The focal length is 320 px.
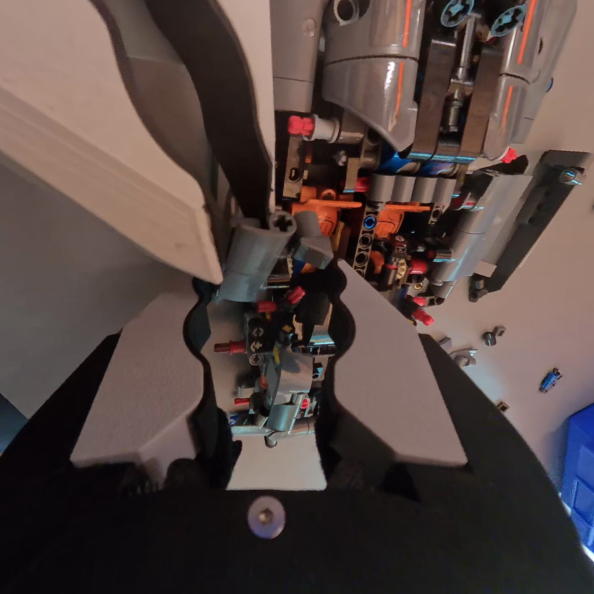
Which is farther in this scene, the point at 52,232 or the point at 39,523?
the point at 52,232

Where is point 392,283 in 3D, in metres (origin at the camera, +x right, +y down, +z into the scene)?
(0.043, -0.006, 0.153)

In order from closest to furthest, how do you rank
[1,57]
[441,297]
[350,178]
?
1. [1,57]
2. [350,178]
3. [441,297]

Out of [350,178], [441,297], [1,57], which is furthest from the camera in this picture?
[441,297]

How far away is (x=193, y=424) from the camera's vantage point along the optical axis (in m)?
0.067

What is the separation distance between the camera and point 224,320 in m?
0.176

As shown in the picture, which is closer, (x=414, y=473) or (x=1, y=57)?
(x=1, y=57)

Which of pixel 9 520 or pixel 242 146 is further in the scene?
pixel 242 146

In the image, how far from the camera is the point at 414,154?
0.322ft

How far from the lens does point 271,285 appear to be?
12.9cm

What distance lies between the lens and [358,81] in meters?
0.089

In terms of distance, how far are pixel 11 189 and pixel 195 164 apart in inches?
2.87

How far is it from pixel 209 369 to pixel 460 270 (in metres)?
0.125

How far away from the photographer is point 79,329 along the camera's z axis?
0.151 meters

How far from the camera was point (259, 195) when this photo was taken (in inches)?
3.02

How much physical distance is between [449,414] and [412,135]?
0.244ft

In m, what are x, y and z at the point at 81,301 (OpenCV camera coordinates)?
(-0.103, 0.002, 0.146)

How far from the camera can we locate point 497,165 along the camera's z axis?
14.7cm

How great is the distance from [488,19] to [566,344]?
0.291 metres

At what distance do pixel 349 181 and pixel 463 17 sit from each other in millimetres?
48

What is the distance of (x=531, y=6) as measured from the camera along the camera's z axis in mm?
94

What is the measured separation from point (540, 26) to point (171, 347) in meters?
0.140

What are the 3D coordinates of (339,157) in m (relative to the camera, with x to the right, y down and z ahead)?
(0.013, -0.047, 0.109)
